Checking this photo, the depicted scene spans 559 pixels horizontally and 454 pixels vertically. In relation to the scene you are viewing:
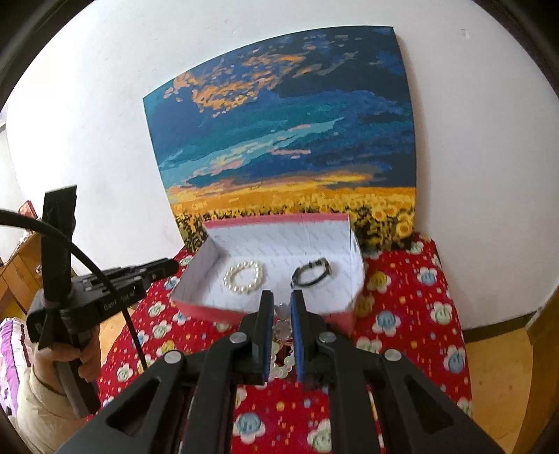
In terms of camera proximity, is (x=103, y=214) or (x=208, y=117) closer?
(x=208, y=117)

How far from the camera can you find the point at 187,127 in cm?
34.0

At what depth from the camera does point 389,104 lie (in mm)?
240

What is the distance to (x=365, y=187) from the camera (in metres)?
0.318

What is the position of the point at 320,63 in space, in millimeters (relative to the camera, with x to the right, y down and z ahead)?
(61, -267, 234)

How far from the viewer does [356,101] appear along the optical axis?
0.253 m

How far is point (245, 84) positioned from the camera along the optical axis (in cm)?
27.7

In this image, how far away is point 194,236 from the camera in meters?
0.473

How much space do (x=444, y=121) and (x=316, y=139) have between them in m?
0.244

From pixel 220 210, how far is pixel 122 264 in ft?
2.410

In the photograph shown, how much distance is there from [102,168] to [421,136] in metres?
0.871

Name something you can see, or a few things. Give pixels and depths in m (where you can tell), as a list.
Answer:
- clear bead bracelet (284, 327)
- box (196, 307): 0.291 m

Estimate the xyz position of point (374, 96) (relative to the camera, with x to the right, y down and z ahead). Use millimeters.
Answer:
(139, -214, 240)

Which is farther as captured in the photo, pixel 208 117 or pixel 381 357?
pixel 208 117

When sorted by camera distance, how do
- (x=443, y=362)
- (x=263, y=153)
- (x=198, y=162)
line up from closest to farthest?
(x=443, y=362) → (x=263, y=153) → (x=198, y=162)

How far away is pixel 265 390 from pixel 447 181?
45.5 cm

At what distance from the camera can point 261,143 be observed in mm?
326

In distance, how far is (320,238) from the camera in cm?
37.0
